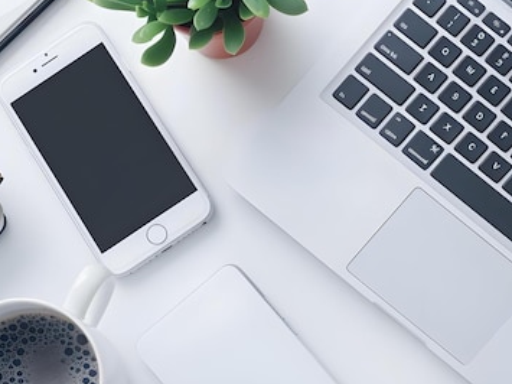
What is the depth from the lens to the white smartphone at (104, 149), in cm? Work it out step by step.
Edges: (45, 50), (169, 248)
Actual span across the view ≈ 19.4 cm
Span in the image = √((169 − 45)² + (248 − 50)²) = 234 px
Focal length ≈ 950 px
Distance from the camera = focal length × actual span / span in the image = 950 × 19.4 / 234 = 78.8 cm
